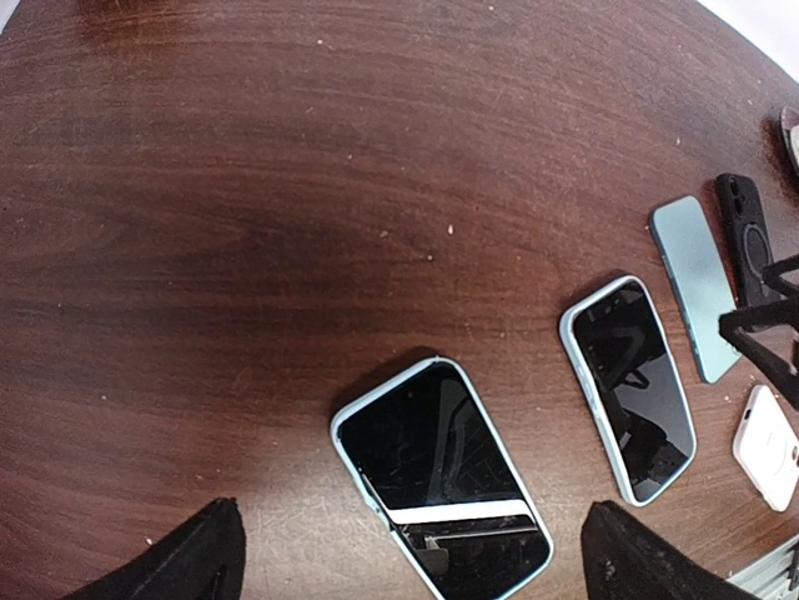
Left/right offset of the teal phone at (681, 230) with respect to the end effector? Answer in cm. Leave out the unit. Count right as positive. +21.0
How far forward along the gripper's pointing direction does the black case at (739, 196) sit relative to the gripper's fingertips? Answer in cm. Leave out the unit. 26.0
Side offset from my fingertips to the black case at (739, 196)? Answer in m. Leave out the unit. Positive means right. +0.306
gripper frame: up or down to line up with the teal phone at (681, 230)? up
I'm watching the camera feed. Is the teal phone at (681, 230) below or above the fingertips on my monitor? above
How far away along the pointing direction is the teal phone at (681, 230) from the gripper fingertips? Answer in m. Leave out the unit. 0.222
